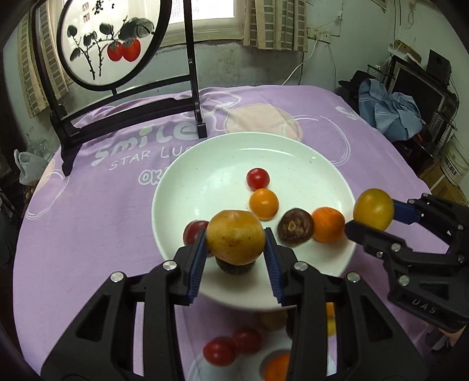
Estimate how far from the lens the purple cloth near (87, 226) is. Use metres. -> 0.202m
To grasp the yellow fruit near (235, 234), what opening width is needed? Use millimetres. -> 35mm
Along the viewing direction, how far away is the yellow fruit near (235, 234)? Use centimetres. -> 9.4cm
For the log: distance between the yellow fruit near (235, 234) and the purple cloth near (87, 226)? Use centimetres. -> 25.3cm
